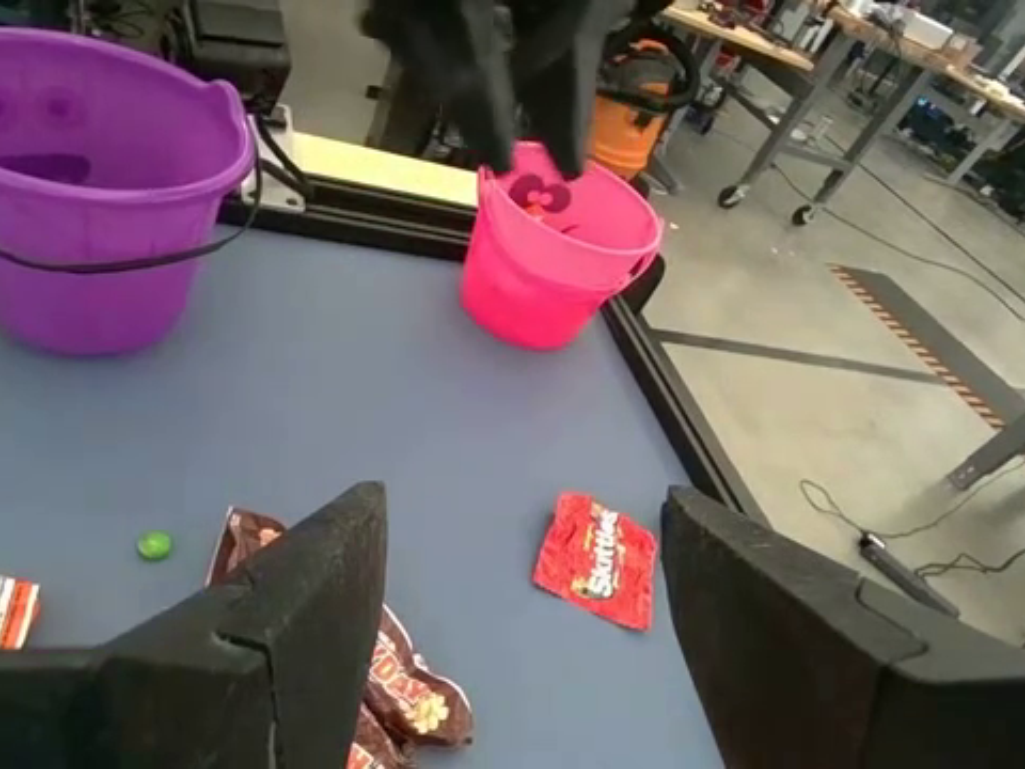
Viewing this photo upside down, on which side of the dark brown candy at (413,697) does the red candy wrapper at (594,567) appear: left or right?
=> left
Working right-to-left across the frame, which of the red candy wrapper and the dark brown candy at (413,697) gets handled last, the dark brown candy at (413,697) or the red candy wrapper?
=> the dark brown candy
